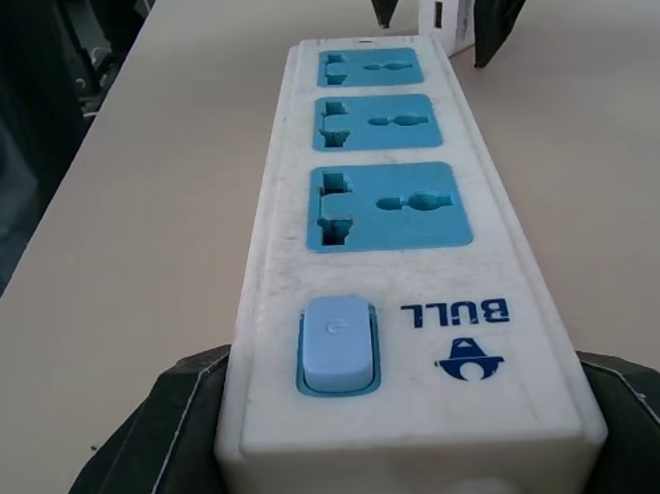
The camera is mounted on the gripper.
(1) How far from the camera would you say the blue switch @ (337, 343) is?
a: 14.6 centimetres
b: 7.8 centimetres
Solution: b
(2) The blue switch @ (337, 343): how wide?
Solution: 1.1 centimetres
